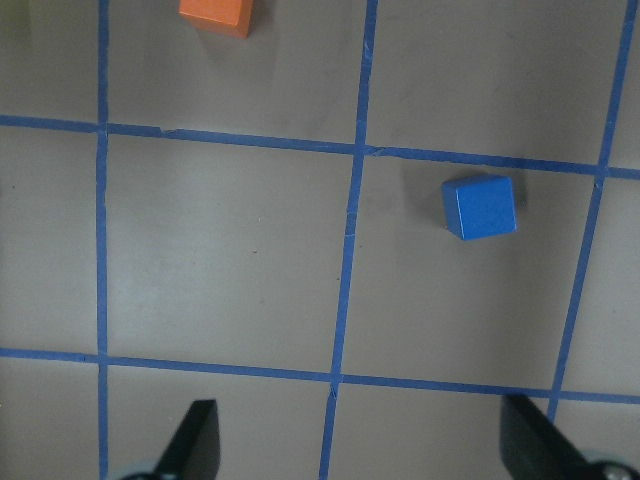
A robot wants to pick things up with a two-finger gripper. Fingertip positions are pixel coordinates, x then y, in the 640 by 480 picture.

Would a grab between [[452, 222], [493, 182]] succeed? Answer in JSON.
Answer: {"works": false, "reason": "too_narrow"}

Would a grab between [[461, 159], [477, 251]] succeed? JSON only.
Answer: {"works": true}

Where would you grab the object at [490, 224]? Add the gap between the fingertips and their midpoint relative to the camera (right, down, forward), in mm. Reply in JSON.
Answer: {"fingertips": [[470, 162], [484, 245]], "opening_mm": 81, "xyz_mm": [146, -33, 437]}

